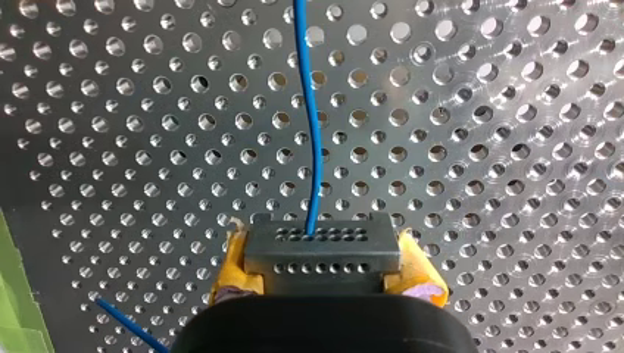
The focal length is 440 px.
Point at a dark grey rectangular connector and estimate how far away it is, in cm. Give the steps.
Position in the image: (334, 261)
Edge pixels: (245, 253), (399, 253)
Apparent span = 399 − 245 = 154 px
Actual span ≈ 4.1 cm
Distance from the camera = focal length × actual span ÷ apparent span = 440 × 4.1 ÷ 154 = 11.7 cm
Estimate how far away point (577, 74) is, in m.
0.206
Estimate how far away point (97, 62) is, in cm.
22.7
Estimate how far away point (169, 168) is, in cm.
25.0
